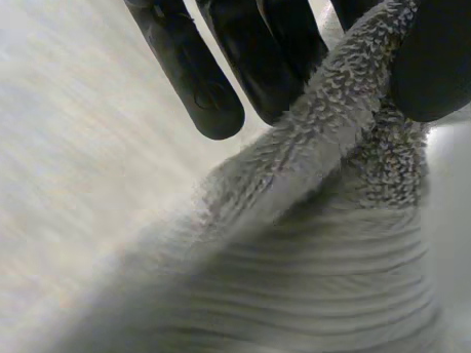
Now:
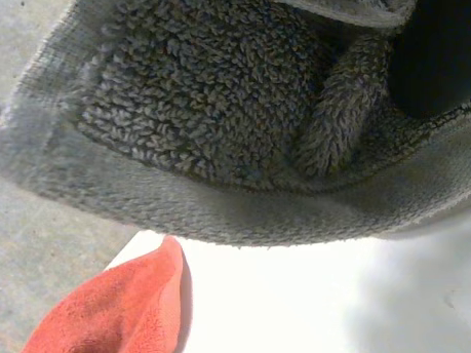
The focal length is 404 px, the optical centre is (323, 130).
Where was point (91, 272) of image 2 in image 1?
out of view
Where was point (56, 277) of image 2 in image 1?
out of view
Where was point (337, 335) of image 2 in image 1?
out of view
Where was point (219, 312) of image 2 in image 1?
out of view
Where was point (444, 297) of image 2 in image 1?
out of view
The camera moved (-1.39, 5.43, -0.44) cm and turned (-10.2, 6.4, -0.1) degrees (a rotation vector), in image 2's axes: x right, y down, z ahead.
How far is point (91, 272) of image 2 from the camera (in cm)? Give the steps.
Same point in image 1: out of view, so can't triangulate
Estimated depth ≈ 58.0 cm
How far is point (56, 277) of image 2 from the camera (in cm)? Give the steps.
Same point in image 1: out of view, so can't triangulate
Estimated depth ≈ 55.8 cm
